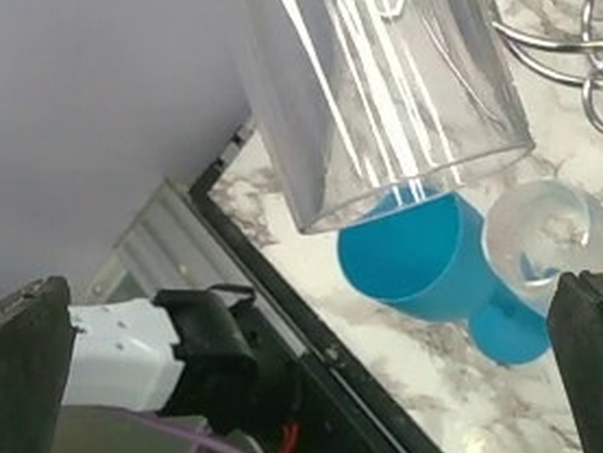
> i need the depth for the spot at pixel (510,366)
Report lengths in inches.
23.6 in
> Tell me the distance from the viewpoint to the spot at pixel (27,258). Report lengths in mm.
862 mm
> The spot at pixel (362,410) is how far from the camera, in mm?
663 mm
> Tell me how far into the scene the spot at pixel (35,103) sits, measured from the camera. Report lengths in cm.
77.8 cm
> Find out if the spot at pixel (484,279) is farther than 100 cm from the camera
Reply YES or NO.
NO
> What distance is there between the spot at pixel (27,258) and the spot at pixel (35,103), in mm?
168 mm
